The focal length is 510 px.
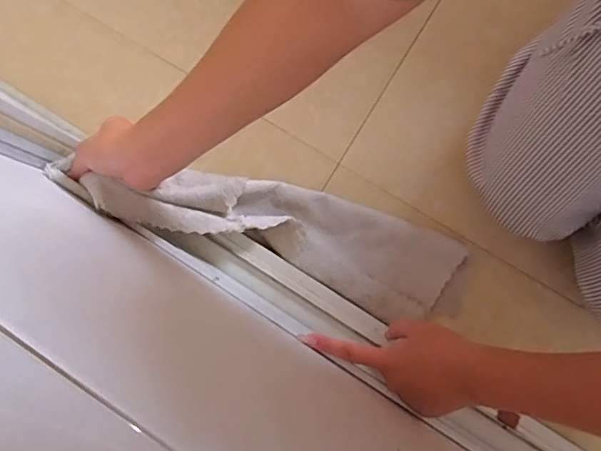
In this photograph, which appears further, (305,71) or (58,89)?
(58,89)

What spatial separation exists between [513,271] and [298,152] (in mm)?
324

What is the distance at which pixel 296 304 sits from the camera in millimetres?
567

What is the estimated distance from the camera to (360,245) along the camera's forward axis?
0.66 metres

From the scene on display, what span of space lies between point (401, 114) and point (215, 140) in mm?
340

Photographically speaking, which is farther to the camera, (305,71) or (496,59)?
(496,59)

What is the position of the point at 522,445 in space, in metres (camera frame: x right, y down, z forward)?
(0.247, 0.246, 0.574)

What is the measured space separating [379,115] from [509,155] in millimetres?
200

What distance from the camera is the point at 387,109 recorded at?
27.65 inches

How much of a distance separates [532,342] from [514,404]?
9.86 inches

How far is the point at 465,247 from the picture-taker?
0.67 metres

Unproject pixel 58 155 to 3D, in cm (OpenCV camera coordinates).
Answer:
(-25.6, -7.4, 54.3)

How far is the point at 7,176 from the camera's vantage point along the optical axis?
0.68m

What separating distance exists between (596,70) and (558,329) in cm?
31.6

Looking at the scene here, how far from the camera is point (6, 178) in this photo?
2.226 feet

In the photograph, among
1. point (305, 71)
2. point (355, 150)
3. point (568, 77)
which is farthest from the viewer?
point (355, 150)

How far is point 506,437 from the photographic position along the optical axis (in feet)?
1.90

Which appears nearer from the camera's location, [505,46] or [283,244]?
[283,244]

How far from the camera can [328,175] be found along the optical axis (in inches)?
27.23

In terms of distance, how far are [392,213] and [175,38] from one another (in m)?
0.39

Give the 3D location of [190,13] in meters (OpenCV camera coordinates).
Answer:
(-0.156, -0.299, 0.725)

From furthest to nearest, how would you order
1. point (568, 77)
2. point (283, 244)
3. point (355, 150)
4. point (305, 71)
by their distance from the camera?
point (355, 150)
point (283, 244)
point (568, 77)
point (305, 71)

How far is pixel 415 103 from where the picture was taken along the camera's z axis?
70.9cm
